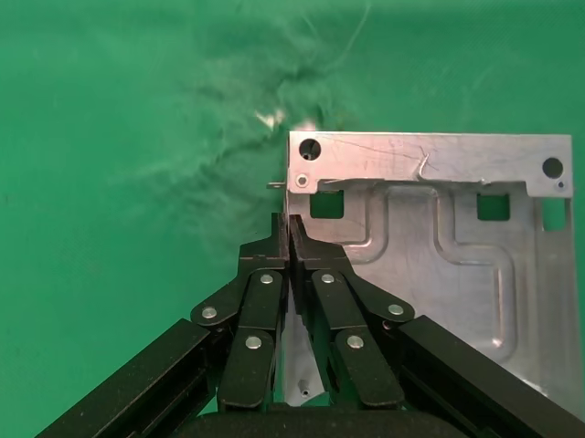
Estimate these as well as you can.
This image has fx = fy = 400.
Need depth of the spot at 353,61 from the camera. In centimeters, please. 18.6
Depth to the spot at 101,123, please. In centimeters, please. 17.7
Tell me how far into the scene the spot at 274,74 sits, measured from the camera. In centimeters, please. 18.3
